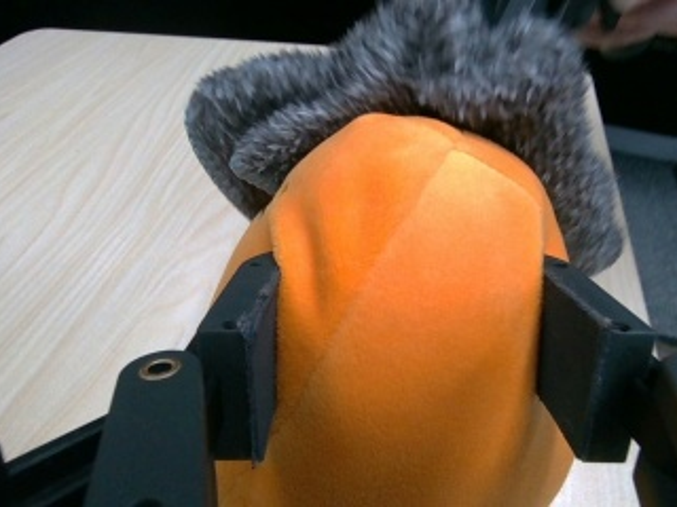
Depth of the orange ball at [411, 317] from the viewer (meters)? about 0.080 m
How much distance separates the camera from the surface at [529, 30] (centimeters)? about 10.3 cm
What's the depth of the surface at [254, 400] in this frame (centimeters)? about 7.2 cm
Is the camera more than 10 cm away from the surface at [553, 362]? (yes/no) no
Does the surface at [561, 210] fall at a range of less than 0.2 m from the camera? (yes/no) yes
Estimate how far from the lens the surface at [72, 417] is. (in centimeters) about 21.0 cm
